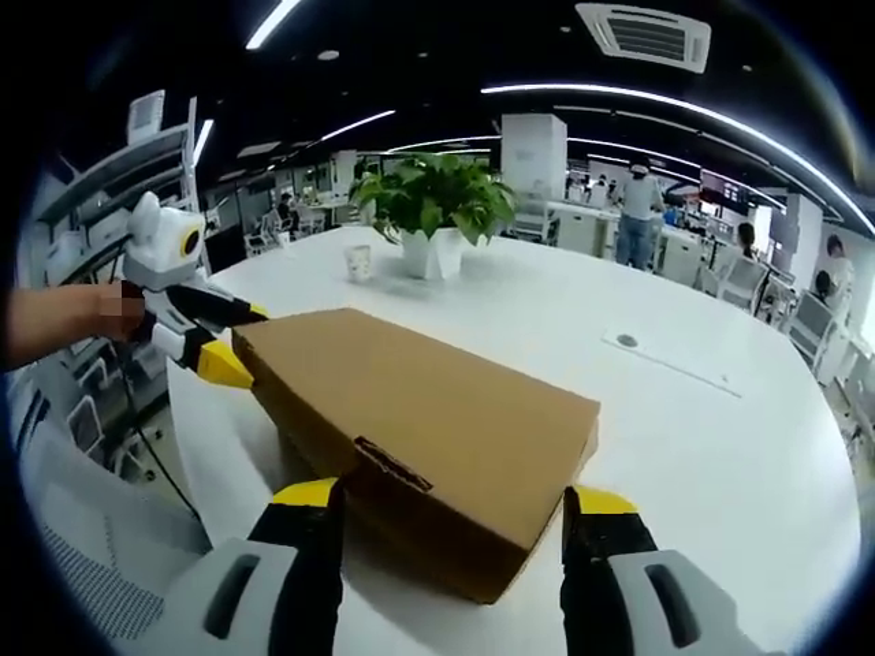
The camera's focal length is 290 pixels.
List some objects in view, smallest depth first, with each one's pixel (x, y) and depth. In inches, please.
- green potted plant: [428, 205], 19.6 in
- paper cup: [357, 258], 26.2 in
- gray mesh chair: [532, 220], 116.2 in
- gray mesh chair: [312, 220], 179.7 in

